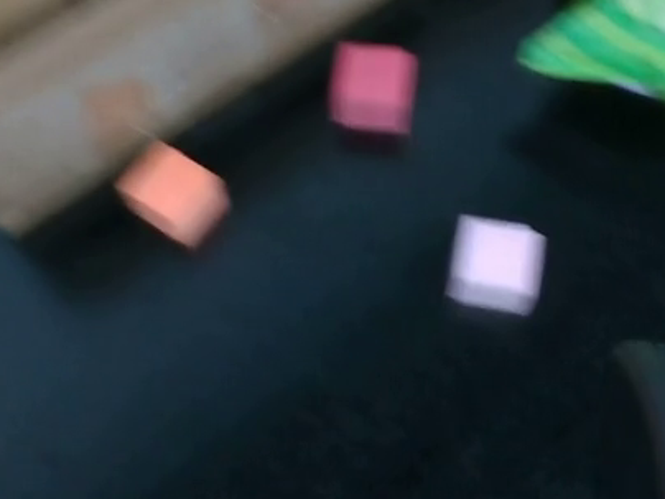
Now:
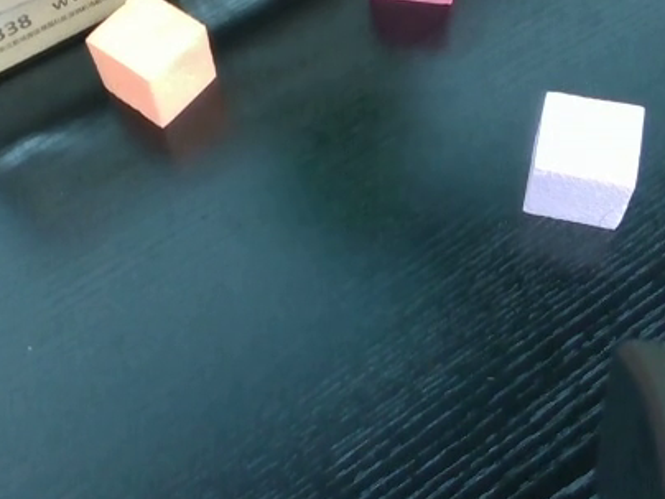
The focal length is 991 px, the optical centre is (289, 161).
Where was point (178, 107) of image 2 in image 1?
[199, 232]
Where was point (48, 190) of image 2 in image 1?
[109, 301]
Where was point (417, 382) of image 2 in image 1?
[386, 439]
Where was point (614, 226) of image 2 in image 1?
[522, 314]
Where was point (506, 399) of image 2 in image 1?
[447, 448]
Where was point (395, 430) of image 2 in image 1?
[372, 475]
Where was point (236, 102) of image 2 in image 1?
[243, 223]
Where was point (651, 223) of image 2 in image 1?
[548, 310]
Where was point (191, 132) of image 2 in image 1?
[211, 249]
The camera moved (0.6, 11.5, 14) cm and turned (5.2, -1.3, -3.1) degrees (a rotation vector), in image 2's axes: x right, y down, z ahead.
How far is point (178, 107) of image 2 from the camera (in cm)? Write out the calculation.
In image 1: (199, 232)
Lens distortion: small
Corrected for the turn = (199, 232) rotated by (-5.2, 1.3, 3.1) degrees = (215, 319)
Disparity in y = 319 − 107 = 212 px
Pixels from centre = 319 − 161 = 158 px
Depth = (focal length × move down − pixels from centre × move ahead) / disparity = (991 × 11.5 − 158 × 14) / 212 = (11396.5 − 2212) / 212 = 9184.5 / 212 = 43.3 cm
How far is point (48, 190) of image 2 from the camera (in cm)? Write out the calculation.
In image 1: (109, 301)
Lens distortion: small
Corrected for the turn = (109, 301) rotated by (-5.2, 1.3, 3.1) degrees = (119, 384)
Disparity in y = 384 − 190 = 194 px
Pixels from centre = 384 − 161 = 223 px
Depth = (focal length × move down − pixels from centre × move ahead) / disparity = (991 × 11.5 − 223 × 14) / 194 = (11396.5 − 3122) / 194 = 8274.5 / 194 = 42.7 cm
